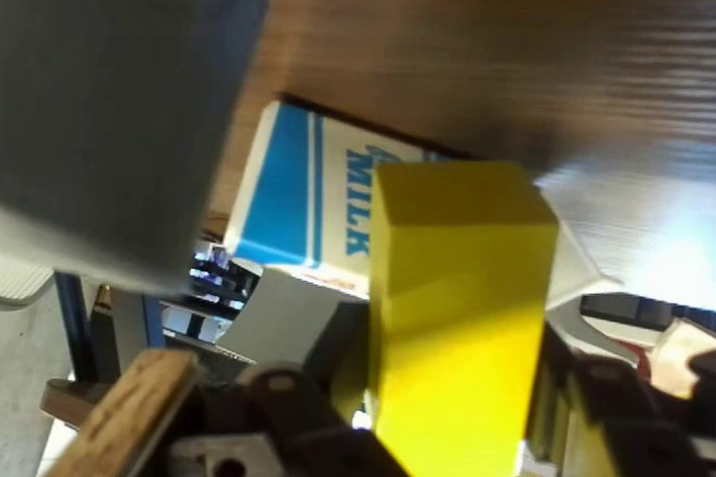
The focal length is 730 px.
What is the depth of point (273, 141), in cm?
18.9
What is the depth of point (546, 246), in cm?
13.3
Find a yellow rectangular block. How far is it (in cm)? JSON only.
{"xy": [464, 324], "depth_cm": 13.9}
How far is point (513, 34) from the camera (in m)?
0.13
